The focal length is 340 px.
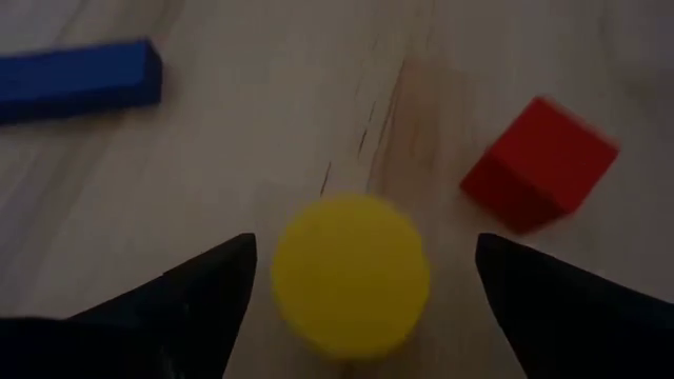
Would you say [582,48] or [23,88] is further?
[582,48]

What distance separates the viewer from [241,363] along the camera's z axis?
11.1 centimetres

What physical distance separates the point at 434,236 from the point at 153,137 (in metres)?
0.12

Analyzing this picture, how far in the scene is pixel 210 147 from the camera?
140 millimetres

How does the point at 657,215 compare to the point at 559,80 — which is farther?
the point at 559,80

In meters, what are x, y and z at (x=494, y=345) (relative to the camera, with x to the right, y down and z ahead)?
(0.051, 0.051, 0.112)

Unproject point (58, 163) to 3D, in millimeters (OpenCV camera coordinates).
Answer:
(-115, -12, 138)

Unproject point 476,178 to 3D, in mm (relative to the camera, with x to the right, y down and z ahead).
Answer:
(48, -5, 118)

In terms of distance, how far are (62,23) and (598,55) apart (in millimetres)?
257

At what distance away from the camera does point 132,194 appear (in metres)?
0.13

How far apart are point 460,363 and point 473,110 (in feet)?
0.32

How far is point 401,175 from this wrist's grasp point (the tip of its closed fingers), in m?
0.04

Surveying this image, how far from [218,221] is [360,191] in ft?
0.18

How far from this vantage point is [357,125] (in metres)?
0.14

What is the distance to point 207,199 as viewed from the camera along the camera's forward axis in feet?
0.43

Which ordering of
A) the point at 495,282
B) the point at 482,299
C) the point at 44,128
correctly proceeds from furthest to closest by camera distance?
1. the point at 44,128
2. the point at 482,299
3. the point at 495,282

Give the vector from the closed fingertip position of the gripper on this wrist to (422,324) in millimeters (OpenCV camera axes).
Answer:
(18, 25, 5)

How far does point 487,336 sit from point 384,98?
10.0cm

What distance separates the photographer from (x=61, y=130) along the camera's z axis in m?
0.14

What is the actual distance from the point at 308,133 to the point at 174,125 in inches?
2.25

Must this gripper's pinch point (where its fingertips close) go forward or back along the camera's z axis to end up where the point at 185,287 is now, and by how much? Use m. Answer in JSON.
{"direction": "back", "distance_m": 0.040}

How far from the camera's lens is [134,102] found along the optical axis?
0.465 ft

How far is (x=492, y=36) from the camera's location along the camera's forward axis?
0.16m

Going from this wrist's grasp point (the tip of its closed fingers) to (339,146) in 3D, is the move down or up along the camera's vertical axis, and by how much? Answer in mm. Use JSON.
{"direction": "up", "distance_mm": 38}

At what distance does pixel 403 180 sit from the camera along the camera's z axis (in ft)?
0.44

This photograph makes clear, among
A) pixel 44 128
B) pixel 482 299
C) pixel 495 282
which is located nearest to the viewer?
pixel 495 282

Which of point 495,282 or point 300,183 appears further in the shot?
point 300,183
